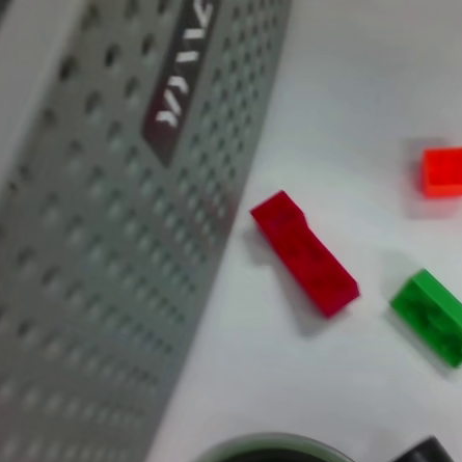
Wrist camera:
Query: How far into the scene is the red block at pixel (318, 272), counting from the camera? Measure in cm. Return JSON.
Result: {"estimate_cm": 22.8}
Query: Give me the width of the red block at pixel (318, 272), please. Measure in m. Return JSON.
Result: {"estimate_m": 0.016}
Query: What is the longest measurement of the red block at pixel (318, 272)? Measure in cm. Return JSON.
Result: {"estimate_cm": 5.0}
